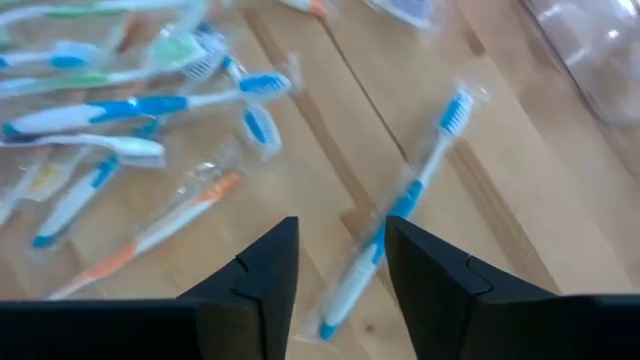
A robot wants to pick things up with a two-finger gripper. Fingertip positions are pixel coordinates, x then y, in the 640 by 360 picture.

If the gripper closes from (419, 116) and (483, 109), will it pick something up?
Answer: Yes

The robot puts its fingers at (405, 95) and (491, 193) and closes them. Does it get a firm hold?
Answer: No

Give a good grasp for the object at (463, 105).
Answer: [[437, 207], [458, 81]]

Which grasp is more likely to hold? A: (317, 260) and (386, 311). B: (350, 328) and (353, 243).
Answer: A

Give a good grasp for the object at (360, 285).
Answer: [[329, 272], [373, 301]]

